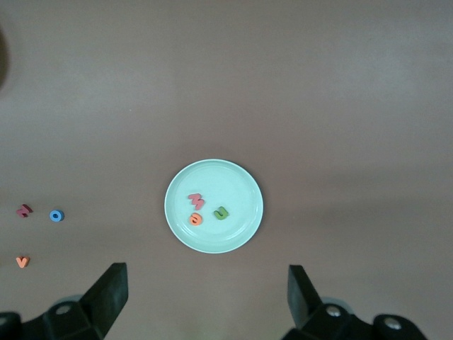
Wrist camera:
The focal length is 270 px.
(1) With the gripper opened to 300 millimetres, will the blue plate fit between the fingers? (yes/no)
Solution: Yes.
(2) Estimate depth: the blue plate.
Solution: Measured from the camera, the blue plate is 564 millimetres away.
